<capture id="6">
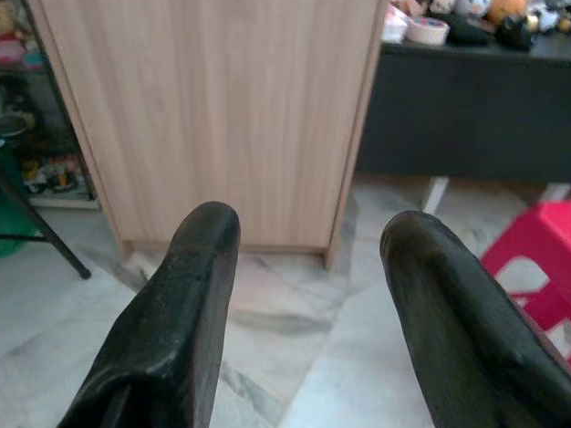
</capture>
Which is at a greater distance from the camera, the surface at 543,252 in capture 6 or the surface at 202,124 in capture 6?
the surface at 202,124 in capture 6
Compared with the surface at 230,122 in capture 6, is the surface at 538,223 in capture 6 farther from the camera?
no
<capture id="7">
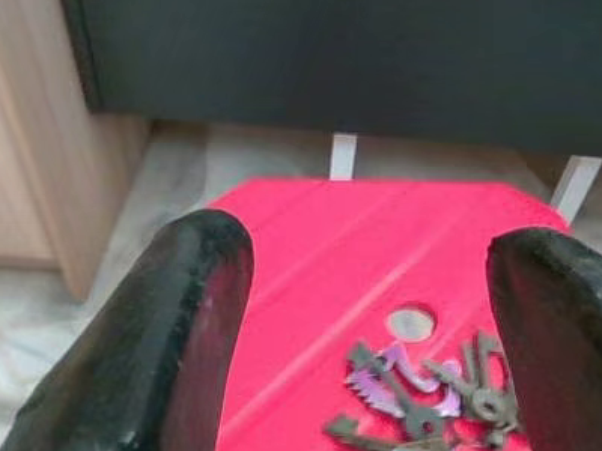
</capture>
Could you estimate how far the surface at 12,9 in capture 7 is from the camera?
24.9 in
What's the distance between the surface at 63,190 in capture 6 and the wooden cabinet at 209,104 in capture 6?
27.1 in
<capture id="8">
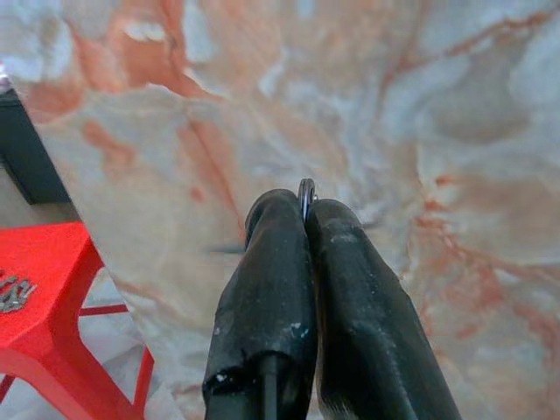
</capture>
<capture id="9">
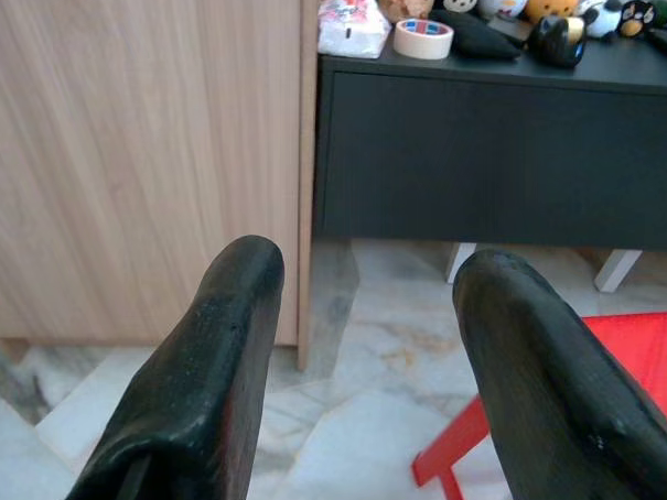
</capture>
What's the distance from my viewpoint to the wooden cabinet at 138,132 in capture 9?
20.8 in
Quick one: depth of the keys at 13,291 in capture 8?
21.3 in
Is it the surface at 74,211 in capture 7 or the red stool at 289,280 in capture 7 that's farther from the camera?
the surface at 74,211 in capture 7
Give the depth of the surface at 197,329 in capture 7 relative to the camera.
2.6 in
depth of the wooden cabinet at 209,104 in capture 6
27.4 in
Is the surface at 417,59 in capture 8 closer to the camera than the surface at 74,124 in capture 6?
yes
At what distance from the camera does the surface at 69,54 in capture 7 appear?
30.2 in
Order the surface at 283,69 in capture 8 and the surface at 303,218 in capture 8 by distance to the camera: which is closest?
the surface at 303,218 in capture 8
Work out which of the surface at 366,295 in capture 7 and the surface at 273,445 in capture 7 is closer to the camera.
the surface at 273,445 in capture 7
